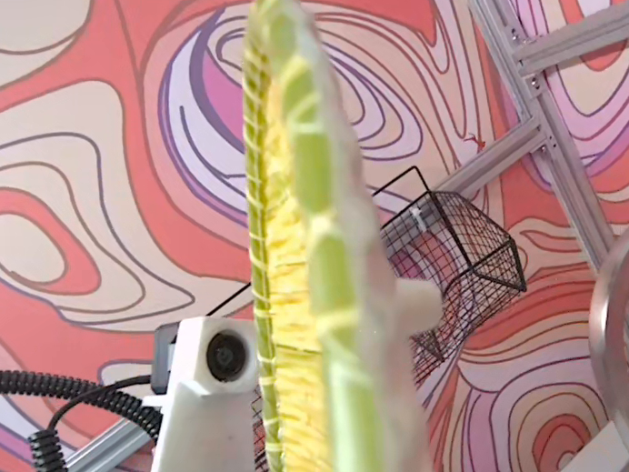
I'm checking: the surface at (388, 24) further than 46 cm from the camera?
Yes.
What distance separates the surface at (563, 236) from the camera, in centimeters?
About 81.7 cm.
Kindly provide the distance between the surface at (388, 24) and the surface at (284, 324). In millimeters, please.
About 635 mm.
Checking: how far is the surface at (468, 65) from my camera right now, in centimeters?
About 77.6 cm.
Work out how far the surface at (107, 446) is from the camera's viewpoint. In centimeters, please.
About 67.2 cm.
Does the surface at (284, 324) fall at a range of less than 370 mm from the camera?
Yes.
